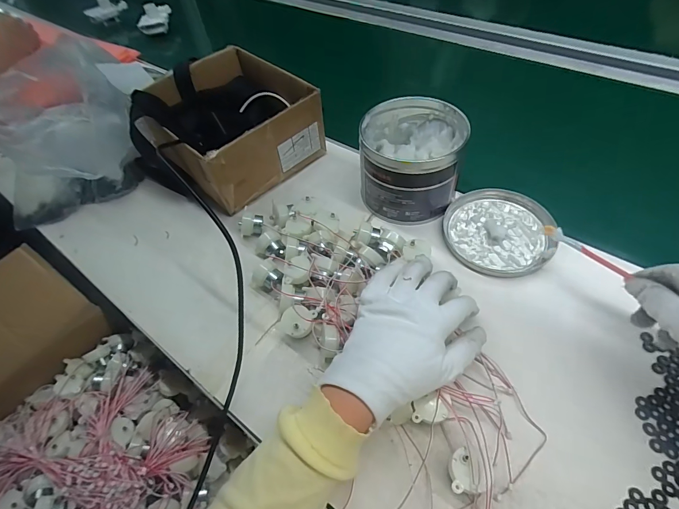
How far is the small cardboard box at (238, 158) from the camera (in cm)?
53.5
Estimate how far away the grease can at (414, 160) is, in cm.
46.5
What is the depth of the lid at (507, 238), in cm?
44.6
